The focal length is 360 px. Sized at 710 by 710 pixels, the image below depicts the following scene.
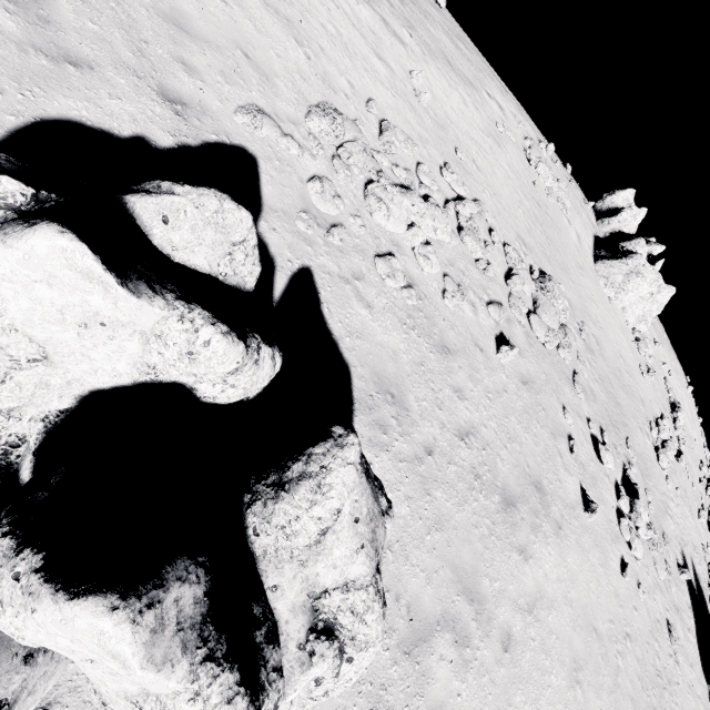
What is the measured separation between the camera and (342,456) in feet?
11.4

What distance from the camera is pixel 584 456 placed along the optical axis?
13.0 m

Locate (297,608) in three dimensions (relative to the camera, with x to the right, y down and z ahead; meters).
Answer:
(-0.52, 2.33, 3.26)

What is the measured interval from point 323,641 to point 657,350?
3389 centimetres

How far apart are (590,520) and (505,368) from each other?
19.2 feet

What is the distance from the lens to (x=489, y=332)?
37.0 feet

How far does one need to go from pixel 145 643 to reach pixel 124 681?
2.39 ft

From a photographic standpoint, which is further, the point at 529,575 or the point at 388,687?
the point at 529,575

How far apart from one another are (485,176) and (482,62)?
11869 mm

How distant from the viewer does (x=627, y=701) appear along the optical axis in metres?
9.80

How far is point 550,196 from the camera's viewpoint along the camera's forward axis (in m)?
20.2

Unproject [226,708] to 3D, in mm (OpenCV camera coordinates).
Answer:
(-871, 2401, 2412)

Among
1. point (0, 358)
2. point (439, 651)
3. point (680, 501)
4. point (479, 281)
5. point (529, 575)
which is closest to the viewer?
point (0, 358)

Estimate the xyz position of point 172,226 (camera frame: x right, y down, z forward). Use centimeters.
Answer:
(-175, -123, 340)

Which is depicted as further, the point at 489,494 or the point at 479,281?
the point at 479,281

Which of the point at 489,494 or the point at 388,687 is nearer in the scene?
the point at 388,687

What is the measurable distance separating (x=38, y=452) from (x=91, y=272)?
2.22m

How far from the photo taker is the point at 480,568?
7547 millimetres

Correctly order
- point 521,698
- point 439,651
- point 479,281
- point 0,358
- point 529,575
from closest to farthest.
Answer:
point 0,358, point 439,651, point 521,698, point 529,575, point 479,281

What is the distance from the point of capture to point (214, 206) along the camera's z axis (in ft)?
11.8

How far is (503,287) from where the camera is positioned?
12.9 meters

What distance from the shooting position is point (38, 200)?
2.94 m

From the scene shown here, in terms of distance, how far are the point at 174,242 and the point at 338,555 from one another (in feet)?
11.0
